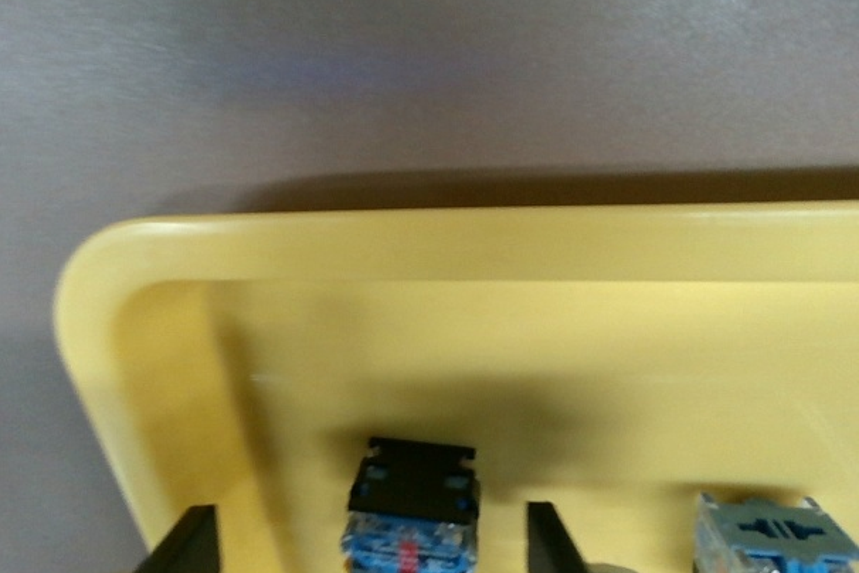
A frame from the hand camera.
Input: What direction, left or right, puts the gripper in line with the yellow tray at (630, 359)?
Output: Pretty sure it's right.
